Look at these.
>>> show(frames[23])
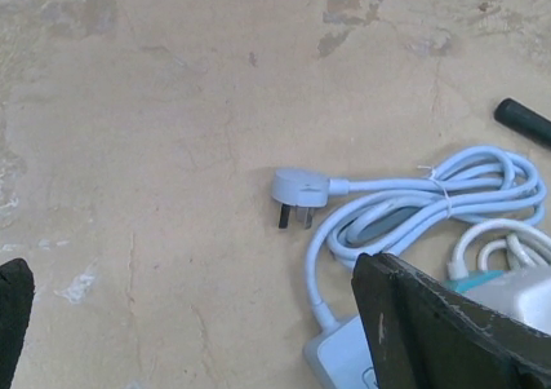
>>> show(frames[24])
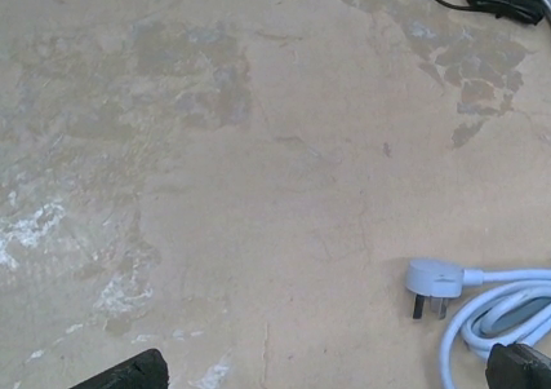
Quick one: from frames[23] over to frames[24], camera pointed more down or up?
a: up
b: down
a: up

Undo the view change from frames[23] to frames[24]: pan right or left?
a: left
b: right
b: right

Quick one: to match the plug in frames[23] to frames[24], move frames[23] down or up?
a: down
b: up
a: down

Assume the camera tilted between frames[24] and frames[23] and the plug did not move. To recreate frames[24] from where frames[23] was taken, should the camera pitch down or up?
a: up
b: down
a: up

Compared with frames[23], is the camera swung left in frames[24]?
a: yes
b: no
a: yes

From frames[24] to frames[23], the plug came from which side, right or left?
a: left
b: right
b: right

